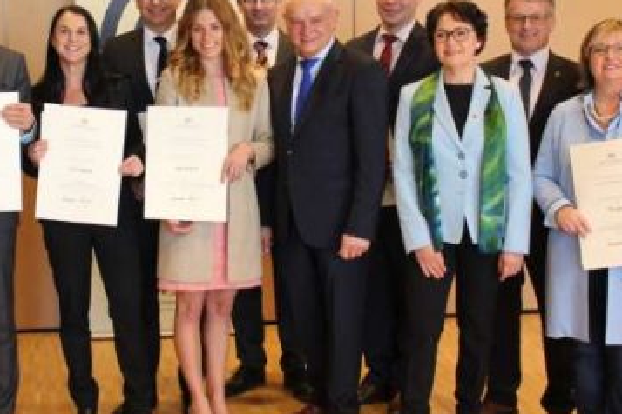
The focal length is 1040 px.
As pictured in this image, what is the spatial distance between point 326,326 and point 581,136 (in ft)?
3.62

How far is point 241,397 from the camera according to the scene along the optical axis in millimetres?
4550

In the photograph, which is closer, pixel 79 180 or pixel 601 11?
pixel 79 180

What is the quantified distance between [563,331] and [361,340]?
2.27 ft

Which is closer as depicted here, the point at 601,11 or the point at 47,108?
the point at 47,108

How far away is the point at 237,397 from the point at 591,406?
1.52 meters

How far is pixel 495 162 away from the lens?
352 centimetres

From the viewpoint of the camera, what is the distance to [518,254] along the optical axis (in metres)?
3.60

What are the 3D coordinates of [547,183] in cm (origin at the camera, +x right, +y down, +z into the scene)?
(80, -8, 365)

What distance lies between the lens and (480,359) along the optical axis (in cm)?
373

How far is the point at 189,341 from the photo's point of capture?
3.90 metres

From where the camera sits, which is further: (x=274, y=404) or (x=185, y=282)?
(x=274, y=404)

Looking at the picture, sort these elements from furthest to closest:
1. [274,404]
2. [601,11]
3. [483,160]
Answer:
[601,11] > [274,404] > [483,160]

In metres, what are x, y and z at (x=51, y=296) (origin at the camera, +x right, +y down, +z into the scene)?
(-1.45, 0.50, 5.75)

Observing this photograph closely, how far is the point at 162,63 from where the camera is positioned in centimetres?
405

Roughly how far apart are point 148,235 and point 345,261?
30.0 inches

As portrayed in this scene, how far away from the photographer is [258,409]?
14.4 ft

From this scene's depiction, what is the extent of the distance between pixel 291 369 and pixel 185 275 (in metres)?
1.12

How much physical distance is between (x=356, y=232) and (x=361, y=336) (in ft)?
1.36

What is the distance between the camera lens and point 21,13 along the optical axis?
5.53 meters

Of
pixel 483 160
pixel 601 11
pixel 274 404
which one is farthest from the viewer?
pixel 601 11

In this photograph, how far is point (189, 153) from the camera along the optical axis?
3.62 meters

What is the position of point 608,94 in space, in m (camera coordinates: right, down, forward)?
(0.98, -0.37, 3.54)
